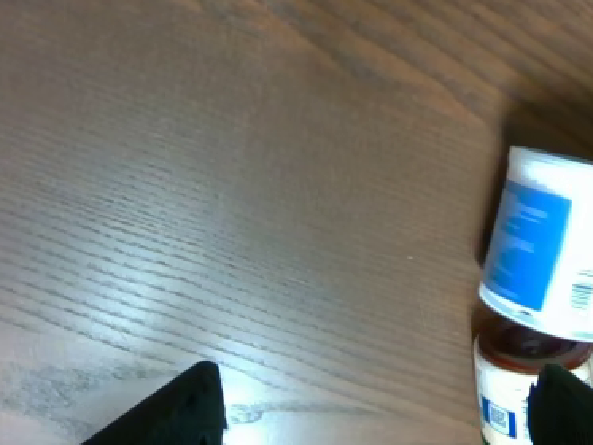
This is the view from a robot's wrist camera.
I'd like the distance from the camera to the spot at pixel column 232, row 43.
Roughly 26.0 centimeters
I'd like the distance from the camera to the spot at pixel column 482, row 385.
Roughly 27.5 centimeters
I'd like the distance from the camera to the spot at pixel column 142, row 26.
Roughly 25.6 centimeters
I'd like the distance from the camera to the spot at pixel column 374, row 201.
Roughly 28.4 centimeters
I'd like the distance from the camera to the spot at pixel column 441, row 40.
Roughly 26.6 centimeters
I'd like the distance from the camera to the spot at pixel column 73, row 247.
Roughly 27.9 centimeters
